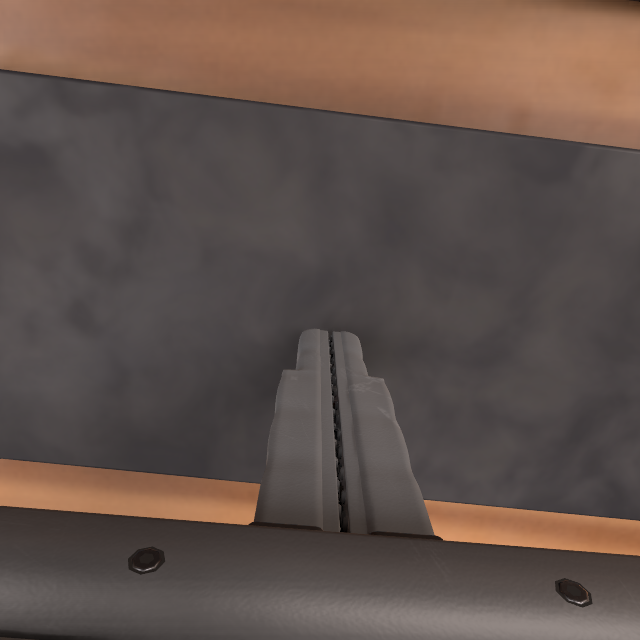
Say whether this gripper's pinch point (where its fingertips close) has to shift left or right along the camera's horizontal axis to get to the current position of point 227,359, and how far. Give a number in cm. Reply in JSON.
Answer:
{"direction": "left", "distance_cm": 4.4}

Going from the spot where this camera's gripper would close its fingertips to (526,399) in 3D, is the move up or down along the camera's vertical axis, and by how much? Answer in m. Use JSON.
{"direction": "down", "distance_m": 0.021}

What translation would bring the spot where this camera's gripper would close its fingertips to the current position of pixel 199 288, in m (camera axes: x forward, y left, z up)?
(0.002, 0.054, 0.029)

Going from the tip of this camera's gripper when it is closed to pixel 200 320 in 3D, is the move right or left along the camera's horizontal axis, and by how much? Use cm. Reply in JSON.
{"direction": "left", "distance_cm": 5.5}

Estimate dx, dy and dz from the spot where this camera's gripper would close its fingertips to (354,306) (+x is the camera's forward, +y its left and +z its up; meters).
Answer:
(0.005, -0.012, 0.021)

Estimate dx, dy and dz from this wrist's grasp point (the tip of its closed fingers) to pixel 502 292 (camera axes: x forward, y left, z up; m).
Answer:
(0.003, -0.074, 0.027)

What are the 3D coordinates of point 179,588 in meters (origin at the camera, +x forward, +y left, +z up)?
(0.063, 0.018, -0.034)

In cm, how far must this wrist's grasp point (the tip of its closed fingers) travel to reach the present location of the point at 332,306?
2.2

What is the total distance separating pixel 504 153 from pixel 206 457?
0.608 ft

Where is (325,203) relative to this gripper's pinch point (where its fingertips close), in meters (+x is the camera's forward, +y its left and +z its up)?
(-0.008, 0.001, 0.062)

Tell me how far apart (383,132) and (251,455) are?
154 millimetres

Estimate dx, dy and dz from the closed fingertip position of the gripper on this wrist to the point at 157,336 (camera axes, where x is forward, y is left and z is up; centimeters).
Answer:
(0.9, 7.4, 0.8)

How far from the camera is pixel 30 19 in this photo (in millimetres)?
199

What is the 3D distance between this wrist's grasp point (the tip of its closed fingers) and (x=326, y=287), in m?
0.03

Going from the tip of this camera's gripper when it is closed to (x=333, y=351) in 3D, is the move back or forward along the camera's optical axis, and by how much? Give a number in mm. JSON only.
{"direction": "back", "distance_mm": 24}

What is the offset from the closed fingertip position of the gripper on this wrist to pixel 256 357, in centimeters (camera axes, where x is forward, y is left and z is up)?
(1.2, 3.1, -0.1)

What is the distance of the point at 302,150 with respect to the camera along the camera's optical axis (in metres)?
0.19

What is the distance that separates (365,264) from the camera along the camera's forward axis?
20.7 centimetres

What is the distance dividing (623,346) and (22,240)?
26.0 centimetres

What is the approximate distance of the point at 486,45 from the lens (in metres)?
0.20
